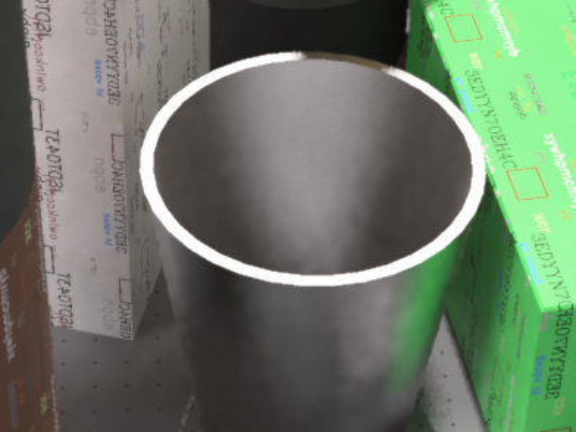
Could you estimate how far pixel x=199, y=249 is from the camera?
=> About 51.2 centimetres.
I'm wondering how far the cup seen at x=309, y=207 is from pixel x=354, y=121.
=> Straight line: 3.3 centimetres.
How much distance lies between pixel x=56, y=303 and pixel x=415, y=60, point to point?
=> Estimated: 13.1 centimetres.
